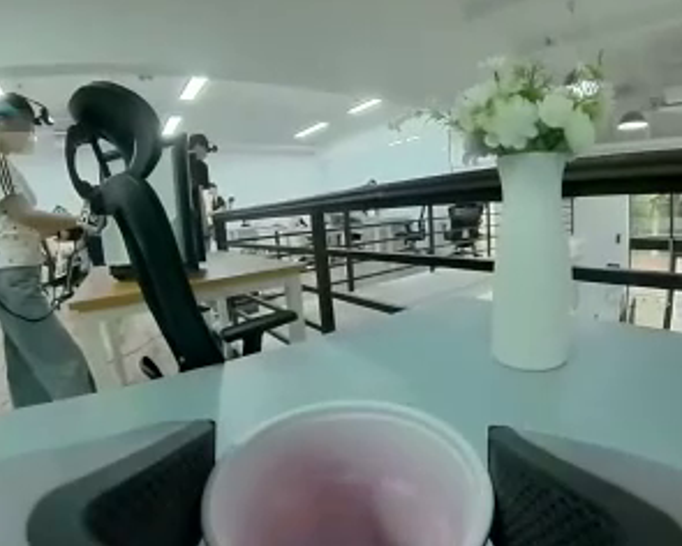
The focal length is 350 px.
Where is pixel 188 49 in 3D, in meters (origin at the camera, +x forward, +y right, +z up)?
(2.533, -1.303, 1.871)

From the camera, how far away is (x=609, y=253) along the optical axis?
6.137 m

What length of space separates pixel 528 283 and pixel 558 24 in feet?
17.608

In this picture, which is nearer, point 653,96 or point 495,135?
point 495,135

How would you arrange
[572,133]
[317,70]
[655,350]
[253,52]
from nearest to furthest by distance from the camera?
[572,133], [655,350], [253,52], [317,70]

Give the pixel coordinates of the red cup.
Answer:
(350, 540)

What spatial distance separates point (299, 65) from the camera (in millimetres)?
3243

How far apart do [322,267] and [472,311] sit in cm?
95.8

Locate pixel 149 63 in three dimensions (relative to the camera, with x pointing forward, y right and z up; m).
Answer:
(2.373, -1.556, 1.666)

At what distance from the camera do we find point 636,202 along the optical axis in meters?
5.629

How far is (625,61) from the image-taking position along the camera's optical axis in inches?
149.41

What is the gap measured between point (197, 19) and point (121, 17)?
64.2cm

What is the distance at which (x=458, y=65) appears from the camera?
440.8 centimetres

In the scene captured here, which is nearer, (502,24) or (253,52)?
(253,52)

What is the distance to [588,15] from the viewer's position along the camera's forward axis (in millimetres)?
3271

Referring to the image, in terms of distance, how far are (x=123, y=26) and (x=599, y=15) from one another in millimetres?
5319

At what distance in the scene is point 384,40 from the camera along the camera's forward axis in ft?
11.976

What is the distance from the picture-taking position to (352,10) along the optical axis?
3.255 metres
